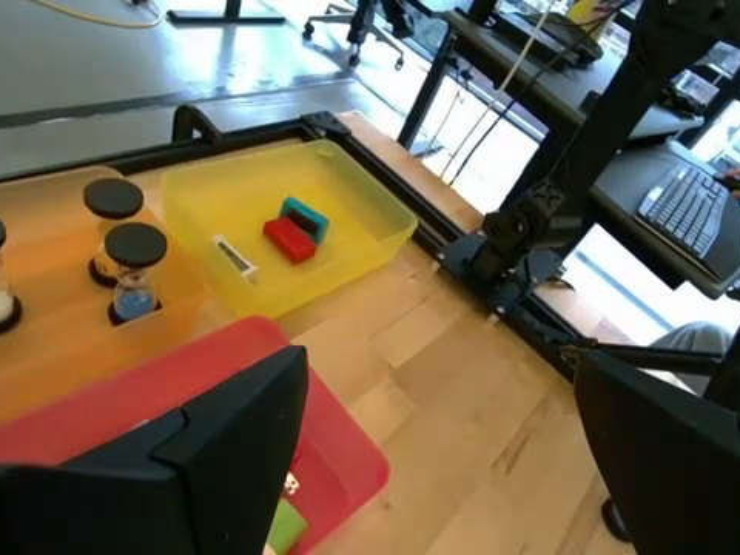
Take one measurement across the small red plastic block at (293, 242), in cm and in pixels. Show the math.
Actual span ~ 6.4 cm
Edges: (273, 221), (308, 258)
Span in pixels = sqrt((308 - 273)**2 + (258 - 221)**2) = 51 px
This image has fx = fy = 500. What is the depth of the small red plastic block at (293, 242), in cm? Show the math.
Depth = focal length * actual span / span in pixels = 500 * 6.4 / 51 = 62.7 cm
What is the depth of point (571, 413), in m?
0.610
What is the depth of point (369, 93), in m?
2.973
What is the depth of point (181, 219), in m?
0.521
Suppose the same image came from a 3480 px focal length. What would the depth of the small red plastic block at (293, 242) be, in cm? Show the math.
Depth = focal length * actual span / span in pixels = 3480 * 6.4 / 51 = 436.7 cm
